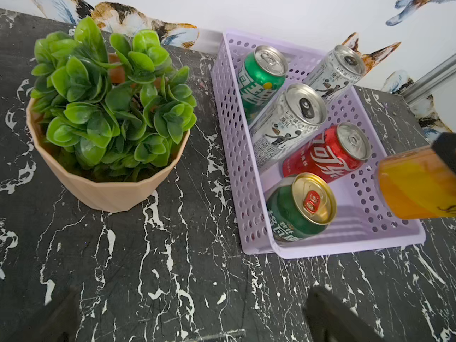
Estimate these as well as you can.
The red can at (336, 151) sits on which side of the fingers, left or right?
right

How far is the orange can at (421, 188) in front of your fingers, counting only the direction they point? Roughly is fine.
5 inches

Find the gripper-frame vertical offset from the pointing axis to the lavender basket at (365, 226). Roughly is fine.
down: 7 inches

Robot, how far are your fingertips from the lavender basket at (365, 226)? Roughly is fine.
16 inches

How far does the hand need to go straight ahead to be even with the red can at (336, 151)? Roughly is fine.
9 inches

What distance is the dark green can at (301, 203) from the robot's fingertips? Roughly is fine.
7 inches

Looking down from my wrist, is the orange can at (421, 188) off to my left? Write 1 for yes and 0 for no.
0

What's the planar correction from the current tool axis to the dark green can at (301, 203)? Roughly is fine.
right: 4 inches; down: 2 inches

